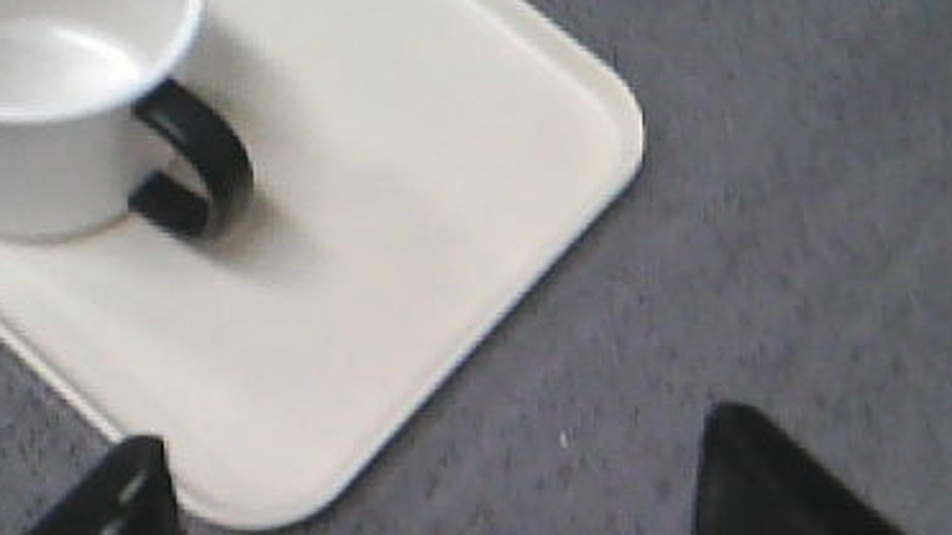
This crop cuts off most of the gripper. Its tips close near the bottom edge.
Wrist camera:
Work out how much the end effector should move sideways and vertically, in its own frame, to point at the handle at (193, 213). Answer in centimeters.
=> Left: 7.8 cm; down: 7.8 cm
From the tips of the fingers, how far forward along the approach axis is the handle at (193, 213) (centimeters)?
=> Approx. 26.4 cm
